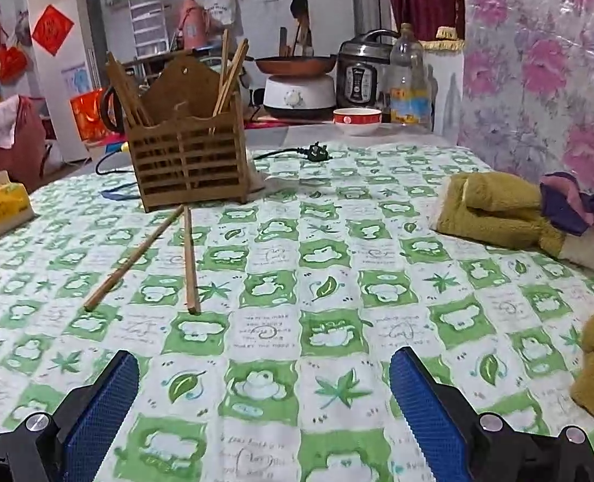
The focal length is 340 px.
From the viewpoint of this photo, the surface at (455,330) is 20.5 cm away.
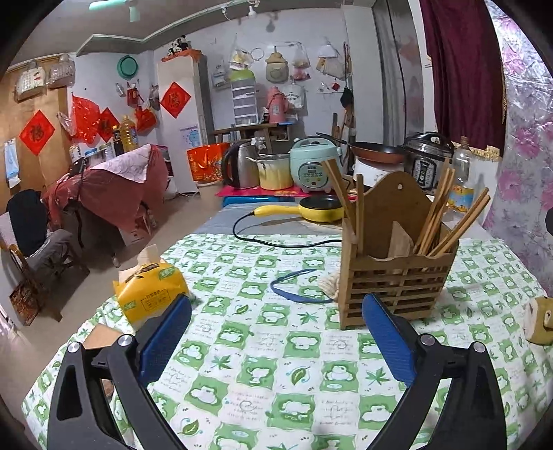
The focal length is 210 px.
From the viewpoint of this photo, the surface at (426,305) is 23.0 cm away.
